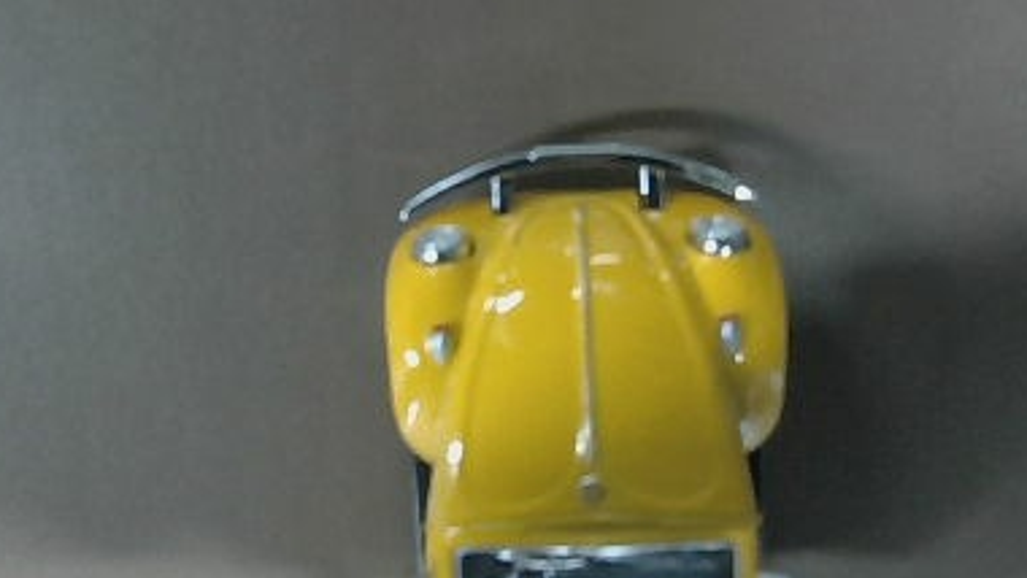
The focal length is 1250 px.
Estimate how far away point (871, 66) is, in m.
0.161
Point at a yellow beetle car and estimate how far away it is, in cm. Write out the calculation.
Location: (585, 309)
Endpoints: (425, 513), (755, 513)
Apparent span = 755 - 425 = 330 px
Actual span ≈ 3.6 cm
Depth = focal length · actual span / apparent span = 1250 · 3.6 / 330 = 13.6 cm
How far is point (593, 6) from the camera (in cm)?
16.1
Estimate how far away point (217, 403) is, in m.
0.173
